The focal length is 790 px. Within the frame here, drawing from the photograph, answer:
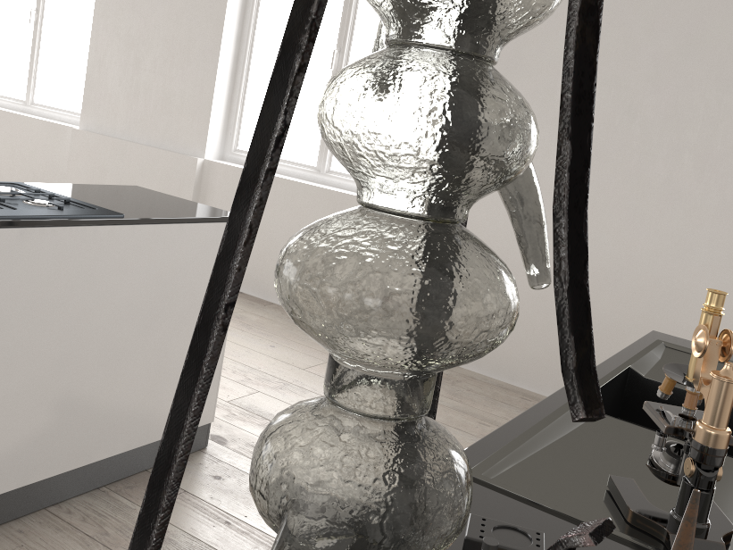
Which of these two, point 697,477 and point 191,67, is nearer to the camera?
point 697,477

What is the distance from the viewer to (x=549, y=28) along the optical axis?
164 inches

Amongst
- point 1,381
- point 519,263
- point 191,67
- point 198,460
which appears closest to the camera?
point 1,381

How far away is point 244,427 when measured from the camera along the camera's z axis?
10.7 feet

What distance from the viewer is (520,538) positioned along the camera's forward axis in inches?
31.3

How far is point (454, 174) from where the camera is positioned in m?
0.30

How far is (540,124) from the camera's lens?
4.24m

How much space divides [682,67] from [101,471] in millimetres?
3187

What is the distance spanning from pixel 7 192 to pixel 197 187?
3159 mm

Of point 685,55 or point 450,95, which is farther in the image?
point 685,55

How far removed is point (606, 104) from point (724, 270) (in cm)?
102

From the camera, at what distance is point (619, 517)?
3.22 feet

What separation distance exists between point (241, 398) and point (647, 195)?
2247mm

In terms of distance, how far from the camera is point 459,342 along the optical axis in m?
0.30

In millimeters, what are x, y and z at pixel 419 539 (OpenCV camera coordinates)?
(21, 105, 320)

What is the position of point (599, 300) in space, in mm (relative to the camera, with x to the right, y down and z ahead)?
(1233, 134, 4151)

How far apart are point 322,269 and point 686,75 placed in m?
3.99

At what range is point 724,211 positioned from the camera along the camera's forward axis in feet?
12.4

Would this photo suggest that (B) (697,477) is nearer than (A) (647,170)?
Yes

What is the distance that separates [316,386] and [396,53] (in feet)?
11.9

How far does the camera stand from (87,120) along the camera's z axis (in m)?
6.16

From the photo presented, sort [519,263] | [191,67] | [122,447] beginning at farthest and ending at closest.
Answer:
[191,67] > [519,263] > [122,447]

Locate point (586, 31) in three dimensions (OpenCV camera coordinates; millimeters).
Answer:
(80, -89, 283)
